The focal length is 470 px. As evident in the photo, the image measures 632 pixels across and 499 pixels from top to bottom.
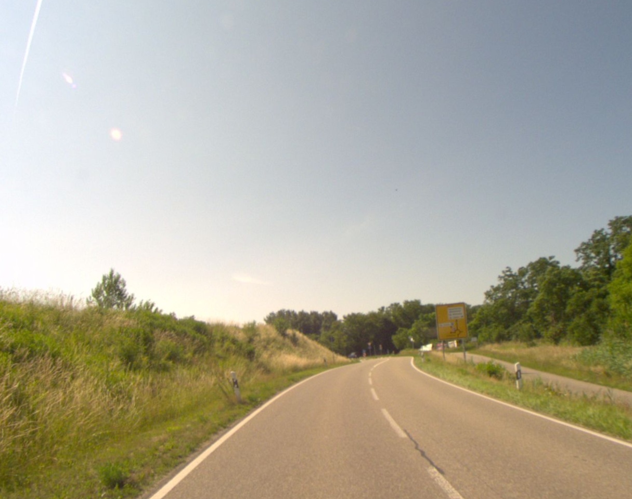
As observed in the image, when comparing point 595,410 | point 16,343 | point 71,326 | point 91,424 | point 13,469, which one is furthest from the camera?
point 71,326

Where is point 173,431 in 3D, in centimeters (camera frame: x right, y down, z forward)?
(-313, 393, 967)

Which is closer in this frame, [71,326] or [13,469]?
[13,469]

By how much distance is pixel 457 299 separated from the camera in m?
38.7

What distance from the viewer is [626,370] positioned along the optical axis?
23985 millimetres

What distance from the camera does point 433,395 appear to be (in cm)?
1354

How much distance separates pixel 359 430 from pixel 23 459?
5511 millimetres

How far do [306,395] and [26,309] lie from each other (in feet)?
33.1

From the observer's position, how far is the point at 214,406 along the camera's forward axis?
569 inches

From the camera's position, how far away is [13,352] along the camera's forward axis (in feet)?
35.7

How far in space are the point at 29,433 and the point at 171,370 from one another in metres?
10.8

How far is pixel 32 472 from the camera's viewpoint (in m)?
6.54

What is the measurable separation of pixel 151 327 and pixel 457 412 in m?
17.7

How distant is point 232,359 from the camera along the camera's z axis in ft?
87.3

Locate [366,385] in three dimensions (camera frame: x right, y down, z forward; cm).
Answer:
(191, 518, 1740)

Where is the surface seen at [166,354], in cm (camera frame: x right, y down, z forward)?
(-656, 459, 2008)

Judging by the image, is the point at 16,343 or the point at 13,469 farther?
the point at 16,343

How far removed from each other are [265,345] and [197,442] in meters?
30.8

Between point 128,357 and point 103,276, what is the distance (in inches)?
1370

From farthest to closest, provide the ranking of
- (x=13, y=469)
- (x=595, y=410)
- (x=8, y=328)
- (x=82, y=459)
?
(x=8, y=328) → (x=595, y=410) → (x=82, y=459) → (x=13, y=469)

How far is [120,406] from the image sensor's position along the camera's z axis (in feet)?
37.5

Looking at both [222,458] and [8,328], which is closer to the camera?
[222,458]

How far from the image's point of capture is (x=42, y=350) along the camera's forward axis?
38.4 feet
